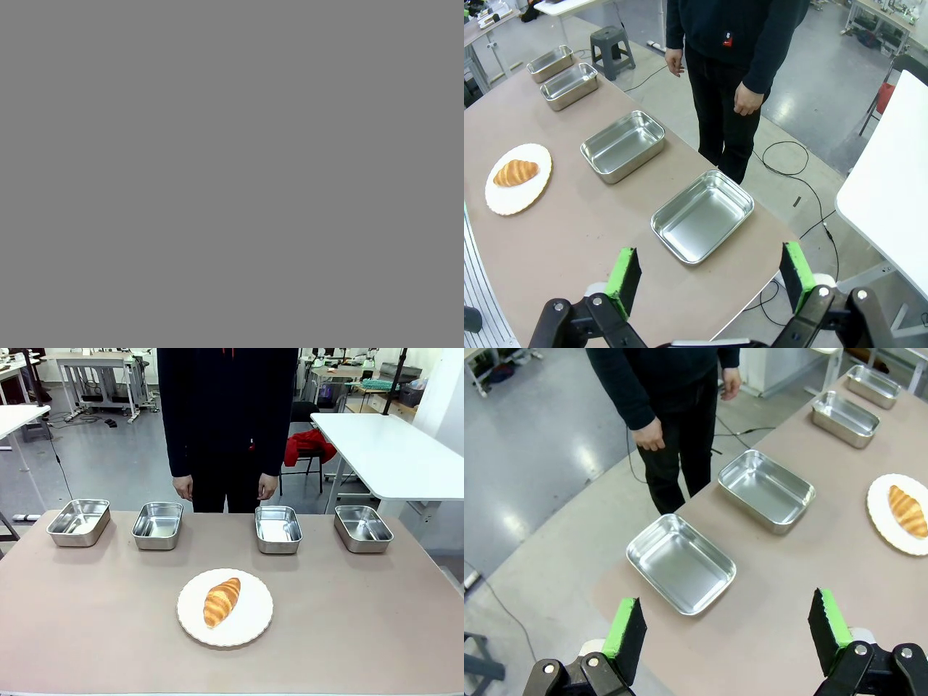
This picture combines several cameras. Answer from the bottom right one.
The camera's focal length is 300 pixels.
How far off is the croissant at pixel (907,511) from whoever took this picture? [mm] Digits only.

546

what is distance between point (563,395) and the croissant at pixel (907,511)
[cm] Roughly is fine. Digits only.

292

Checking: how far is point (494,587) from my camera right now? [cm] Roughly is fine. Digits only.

152

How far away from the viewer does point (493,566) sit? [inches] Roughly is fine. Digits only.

63

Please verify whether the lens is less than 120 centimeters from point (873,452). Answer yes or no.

yes

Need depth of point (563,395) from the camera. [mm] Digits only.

2537

